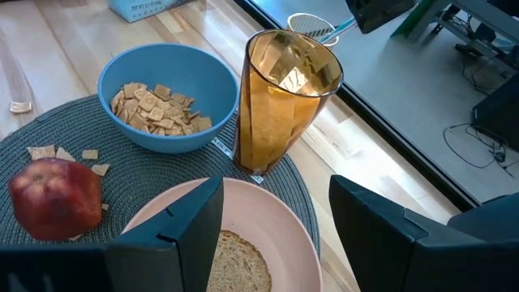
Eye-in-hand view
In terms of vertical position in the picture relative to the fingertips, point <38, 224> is further down.
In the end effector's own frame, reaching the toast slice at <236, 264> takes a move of 3 centimetres to the left, 15 centimetres down and 11 centimetres forward.
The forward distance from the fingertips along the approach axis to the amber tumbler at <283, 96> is 12 centimetres.
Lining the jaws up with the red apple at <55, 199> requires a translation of 17 centimetres to the left and 5 centimetres down.
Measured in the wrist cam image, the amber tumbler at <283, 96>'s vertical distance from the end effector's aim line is 2 centimetres up.
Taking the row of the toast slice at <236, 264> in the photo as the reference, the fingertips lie above it.
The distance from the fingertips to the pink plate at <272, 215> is 20 centimetres.
